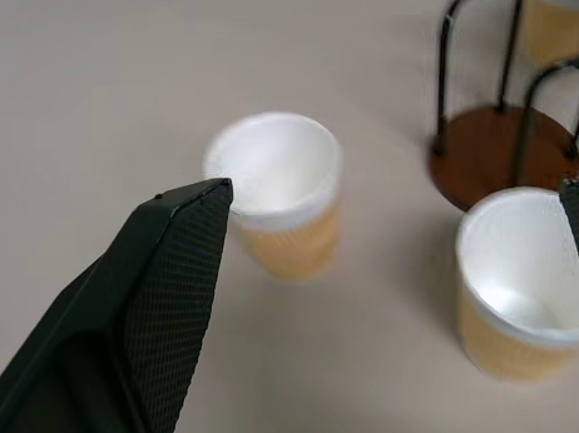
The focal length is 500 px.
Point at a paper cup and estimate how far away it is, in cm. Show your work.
Pixel: (526, 314)
Opposite edges: (490, 196), (542, 376)
Size in the image = sqrt((542 - 490)^2 + (376 - 196)^2) = 187 px
Physical size ≈ 9.1 cm
Distance = focal length * physical size / size in the image = 500 * 9.1 / 187 = 24.3 cm
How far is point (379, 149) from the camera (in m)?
0.374
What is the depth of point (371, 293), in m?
0.299
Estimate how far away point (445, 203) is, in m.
0.338
